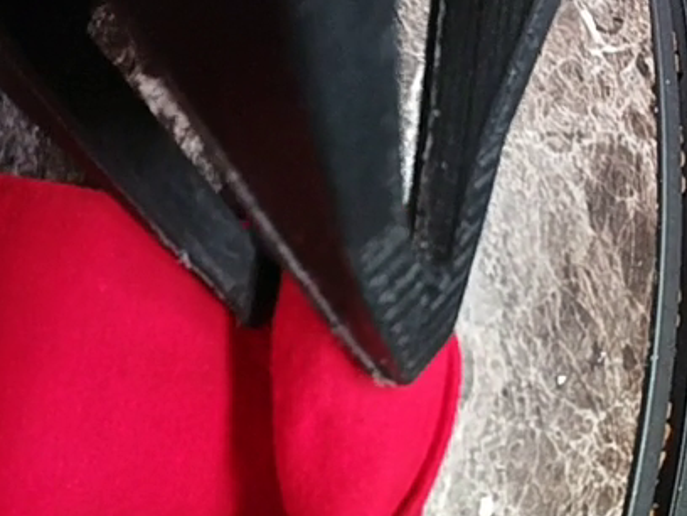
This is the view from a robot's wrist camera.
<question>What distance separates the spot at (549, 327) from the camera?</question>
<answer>5.0in</answer>
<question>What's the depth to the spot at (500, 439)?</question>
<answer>4.6in</answer>
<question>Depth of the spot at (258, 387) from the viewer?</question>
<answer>3.9in</answer>
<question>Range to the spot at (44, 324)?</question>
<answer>3.6in</answer>
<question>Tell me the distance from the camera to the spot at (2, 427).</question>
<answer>3.4in</answer>
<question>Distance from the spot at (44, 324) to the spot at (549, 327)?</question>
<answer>4.1in</answer>
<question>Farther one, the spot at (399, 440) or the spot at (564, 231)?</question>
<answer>The spot at (564, 231)</answer>
